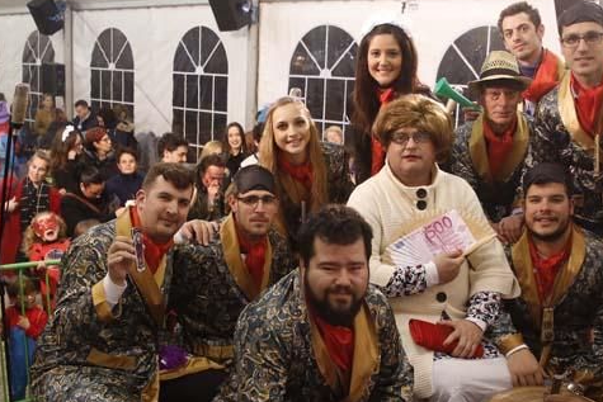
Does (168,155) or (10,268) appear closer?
(10,268)

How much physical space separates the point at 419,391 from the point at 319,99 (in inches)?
319

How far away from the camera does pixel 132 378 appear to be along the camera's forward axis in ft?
11.6

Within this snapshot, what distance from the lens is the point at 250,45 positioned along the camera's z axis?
38.7 feet

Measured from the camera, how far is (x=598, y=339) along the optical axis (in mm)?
3623

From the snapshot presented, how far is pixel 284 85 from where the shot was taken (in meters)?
11.6

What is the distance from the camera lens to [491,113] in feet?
12.9

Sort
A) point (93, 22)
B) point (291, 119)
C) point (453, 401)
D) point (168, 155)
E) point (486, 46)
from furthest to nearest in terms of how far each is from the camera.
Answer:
1. point (93, 22)
2. point (486, 46)
3. point (168, 155)
4. point (291, 119)
5. point (453, 401)

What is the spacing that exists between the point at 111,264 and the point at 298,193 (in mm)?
1072

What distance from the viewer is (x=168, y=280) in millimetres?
3579

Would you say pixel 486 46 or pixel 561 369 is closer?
pixel 561 369

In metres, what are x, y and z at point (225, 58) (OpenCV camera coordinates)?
(-1.15, -2.13, 12.26)

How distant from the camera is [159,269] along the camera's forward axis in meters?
3.52

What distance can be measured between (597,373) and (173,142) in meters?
5.19

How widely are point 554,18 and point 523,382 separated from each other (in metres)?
6.24

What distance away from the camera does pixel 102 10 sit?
1447 centimetres

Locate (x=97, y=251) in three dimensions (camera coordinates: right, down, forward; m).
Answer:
(-0.91, 0.23, 3.55)

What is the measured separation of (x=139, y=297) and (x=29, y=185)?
368 centimetres

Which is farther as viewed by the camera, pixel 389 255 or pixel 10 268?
pixel 10 268

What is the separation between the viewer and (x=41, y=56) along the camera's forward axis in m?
16.3

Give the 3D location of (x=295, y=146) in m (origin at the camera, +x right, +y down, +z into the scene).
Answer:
(-0.03, -0.26, 3.89)

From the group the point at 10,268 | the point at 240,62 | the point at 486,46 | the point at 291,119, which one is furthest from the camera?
the point at 240,62

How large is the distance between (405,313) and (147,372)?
3.93 ft
